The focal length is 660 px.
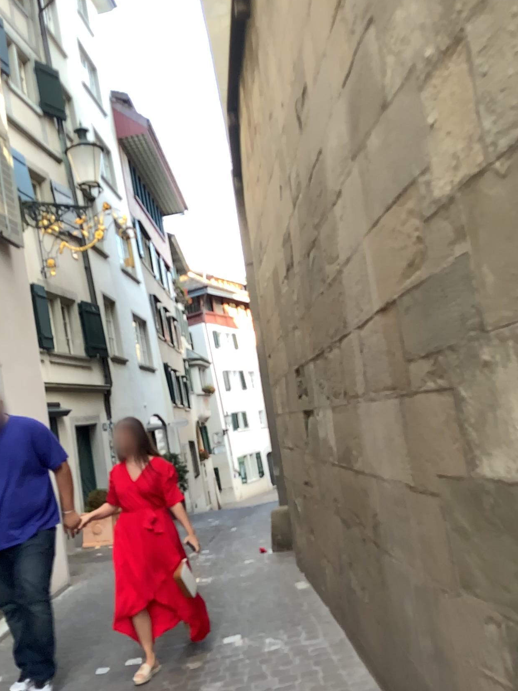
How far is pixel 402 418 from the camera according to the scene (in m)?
2.19

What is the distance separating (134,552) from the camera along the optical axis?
4.09 metres

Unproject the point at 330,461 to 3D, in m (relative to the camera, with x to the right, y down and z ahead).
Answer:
(0.40, 0.64, 3.62)

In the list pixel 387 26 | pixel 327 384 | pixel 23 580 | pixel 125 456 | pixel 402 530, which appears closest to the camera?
pixel 387 26

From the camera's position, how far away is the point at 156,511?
4.14m

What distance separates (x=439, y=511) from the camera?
1.96 metres

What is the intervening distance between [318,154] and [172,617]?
2.93 meters

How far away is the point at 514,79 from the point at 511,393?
2.13 ft

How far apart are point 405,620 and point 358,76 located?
191 cm

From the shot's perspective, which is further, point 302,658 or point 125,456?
point 125,456

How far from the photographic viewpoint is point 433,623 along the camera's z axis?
2.09 meters

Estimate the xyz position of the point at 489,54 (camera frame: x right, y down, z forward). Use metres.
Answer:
(0.48, -0.61, 1.38)

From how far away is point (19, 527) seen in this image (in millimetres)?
3827

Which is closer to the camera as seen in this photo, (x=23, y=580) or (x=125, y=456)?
(x=23, y=580)

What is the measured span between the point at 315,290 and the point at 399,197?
154cm

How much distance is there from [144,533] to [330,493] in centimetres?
123

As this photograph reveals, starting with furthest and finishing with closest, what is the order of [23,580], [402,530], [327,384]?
[23,580], [327,384], [402,530]

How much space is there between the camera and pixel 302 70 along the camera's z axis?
3.10 m

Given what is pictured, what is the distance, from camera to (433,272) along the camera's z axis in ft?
5.82

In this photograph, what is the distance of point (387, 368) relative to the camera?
231 cm

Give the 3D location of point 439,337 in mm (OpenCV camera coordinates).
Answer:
(489, -21, 1785)

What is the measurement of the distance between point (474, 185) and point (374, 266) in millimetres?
802

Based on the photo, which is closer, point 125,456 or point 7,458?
point 7,458
